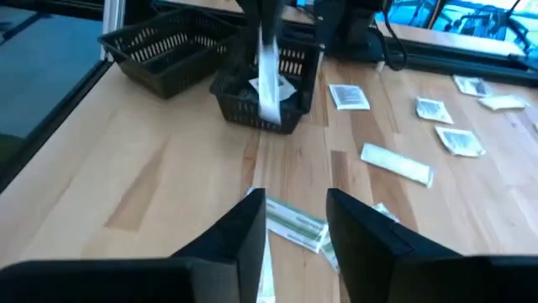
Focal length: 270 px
If you had to nudge the plain white strip wrapper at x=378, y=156 out of the gripper's reach, which direction, left or right, in the camera frame would you nudge it?
(1) right (2) left

(1)

Suppose the image is mirrored so that its top and bottom trade places. Is the plain white strip wrapper then on the right or left side?
(1) right (2) left

(1)

